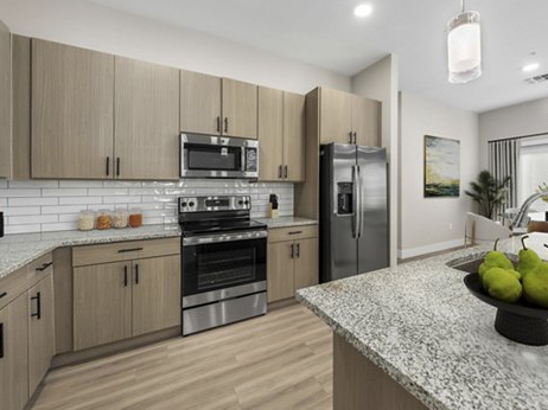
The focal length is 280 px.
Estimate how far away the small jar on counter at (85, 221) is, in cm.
242.2
